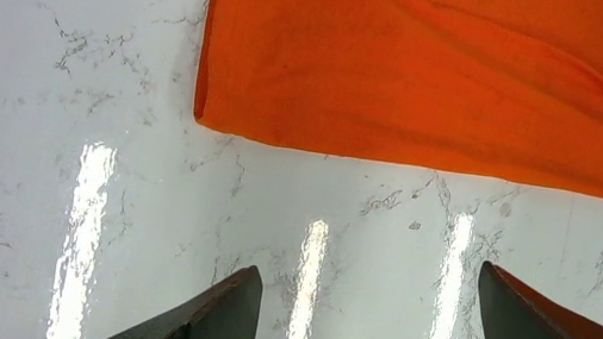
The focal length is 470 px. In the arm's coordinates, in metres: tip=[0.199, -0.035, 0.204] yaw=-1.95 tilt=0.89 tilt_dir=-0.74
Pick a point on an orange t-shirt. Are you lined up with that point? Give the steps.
Orange t-shirt: pixel (521, 54)
Spot straight below the gripper: (258, 225)
Offset right in the picture ≈ 0.226 m
Offset up in the picture ≈ 0.141 m
Picture right, in the arm's axes = (cos(yaw), sin(yaw)) = (cos(-1.95), sin(-1.95)) = (-0.370, -0.929)
Picture up, in the arm's axes = (-sin(yaw), cos(yaw)) = (0.929, -0.370)
Move = offset right · picture right + offset up · picture up = 0.226 · (-0.370, -0.929) + 0.141 · (0.929, -0.370) = (0.047, -0.262) m
Target = tip + move = (0.199, -0.035) + (0.047, -0.262) = (0.246, -0.297) m
Length of the move = √(0.047² + (-0.262)²) = 0.266 m
Lined up (within 0.02 m)? 0.266 ≥ 0.02, so no
